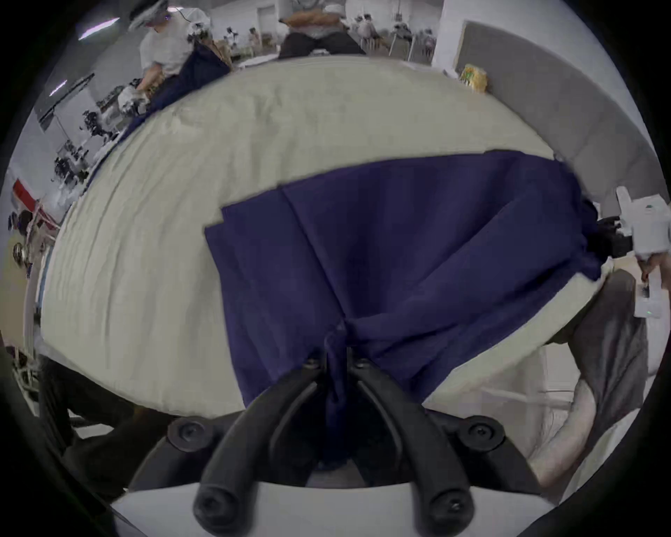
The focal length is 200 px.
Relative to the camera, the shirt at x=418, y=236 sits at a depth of 14.7 cm.
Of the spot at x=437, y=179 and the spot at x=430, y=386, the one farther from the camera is the spot at x=437, y=179.
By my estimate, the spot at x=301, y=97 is 27.4 cm from the camera.
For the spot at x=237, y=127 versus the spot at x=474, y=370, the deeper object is the spot at x=237, y=127.
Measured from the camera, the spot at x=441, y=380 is 11.6 cm away.
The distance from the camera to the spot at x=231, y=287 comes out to 13.9 cm.
